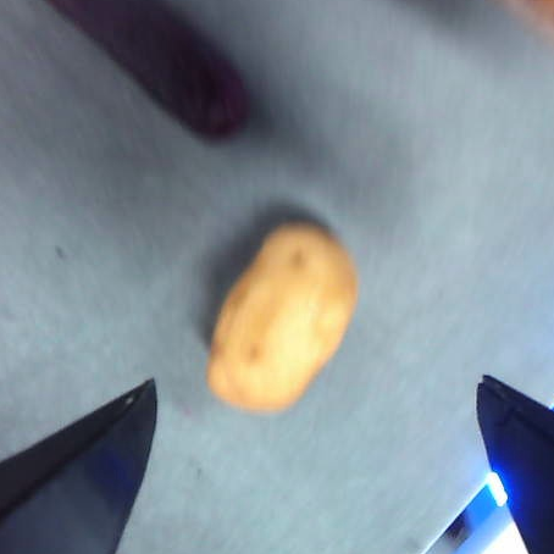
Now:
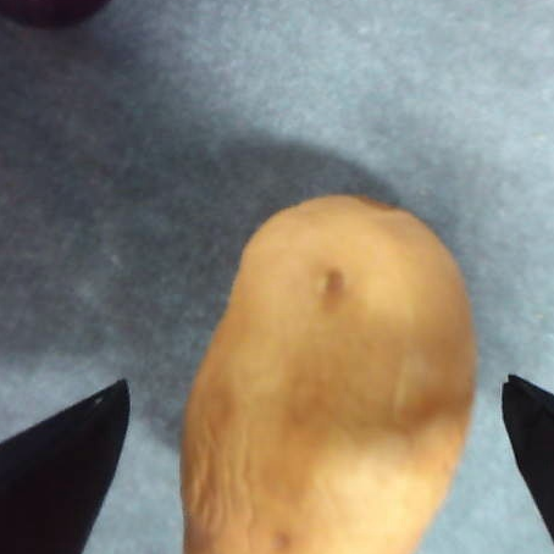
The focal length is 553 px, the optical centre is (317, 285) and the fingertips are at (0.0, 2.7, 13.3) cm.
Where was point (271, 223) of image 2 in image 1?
[279, 233]
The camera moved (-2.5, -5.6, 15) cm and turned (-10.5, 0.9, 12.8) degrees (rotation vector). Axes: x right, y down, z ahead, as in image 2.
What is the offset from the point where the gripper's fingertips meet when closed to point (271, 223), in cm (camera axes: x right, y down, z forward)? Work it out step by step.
Match in image 1: (279, 233)
Lens distortion: small
Corrected for the turn = (279, 233) rotated by (10.5, -0.9, -12.8) degrees = (246, 140)
Disparity in y = 140 − 223 = -83 px
Pixels from centre = 140 − 285 = -145 px
Depth = (focal length × move down − pixels from centre × move ahead) ÷ disparity = (553 × (-5.6) − (-145) × 15) ÷ (-83) = (-3096.8 − (-2175)) ÷ (-83) = -921.8 ÷ (-83) = 11.1 cm
Right of the camera = (x − centre x) × depth ÷ focal length = (271 − 317) × 11.1 ÷ 553 = -0.9 cm
Down from the camera = (y − centre y) × depth ÷ focal length = (223 − 285) × 11.1 ÷ 553 = -1.2 cm
From the fingertips = (right, down, depth) − fingertips = (-0.9, -1.2, 11.1) − (0.0, 2.7, 13.3) = (-0.9, -3.9, -2.2) cm
Is that point where the fingertips would close? no
